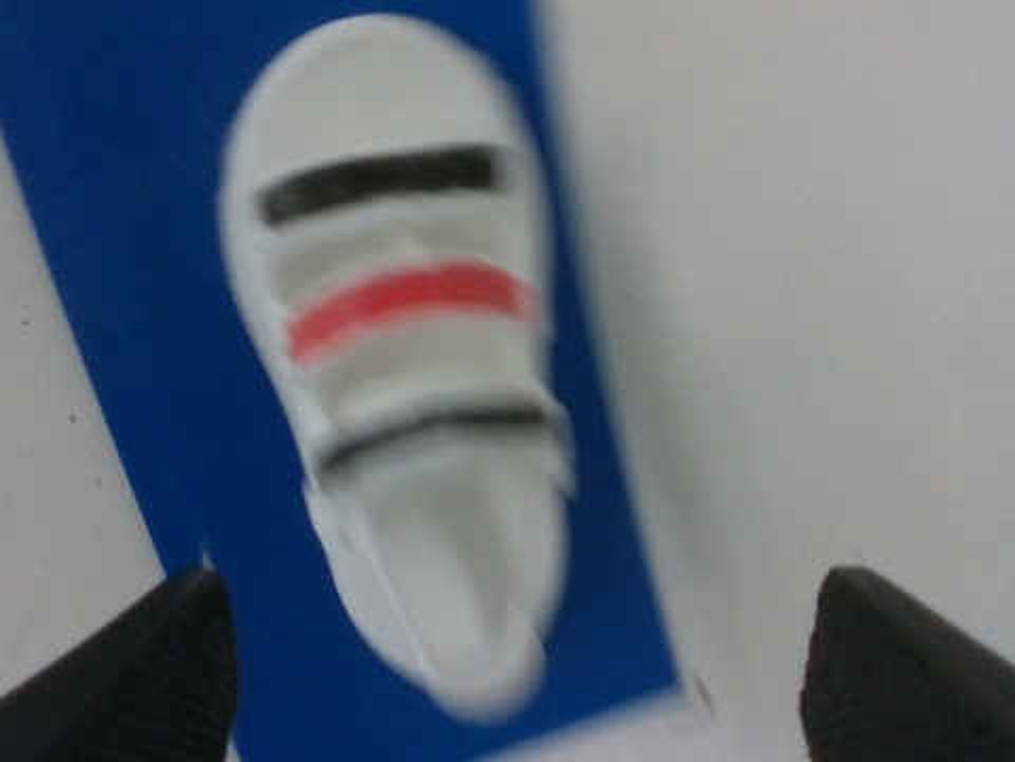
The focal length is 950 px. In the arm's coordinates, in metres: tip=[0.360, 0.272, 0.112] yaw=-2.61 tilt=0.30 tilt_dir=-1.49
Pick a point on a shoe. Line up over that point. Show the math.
Shoe: at (400, 403)
Spot straight below the gripper: (470, 528)
Offset right in the picture ≈ -0.013 m
Offset up in the picture ≈ 0.023 m
Picture right, in the arm's axes = (cos(yaw), sin(yaw)) = (cos(-2.61), sin(-2.61)) = (-0.862, -0.507)
Picture up, in the arm's axes = (-sin(yaw), cos(yaw)) = (0.507, -0.862)
Move = offset right · picture right + offset up · picture up = -0.013 · (-0.862, -0.507) + 0.023 · (0.507, -0.862) = (0.023, -0.013) m
Goal = tip + move = (0.360, 0.272) + (0.023, -0.013) = (0.383, 0.259) m
Length of the move = √(0.023² + (-0.013)²) = 0.026 m
Lined up already (within 0.02 m)? 0.026 ≥ 0.02, so no
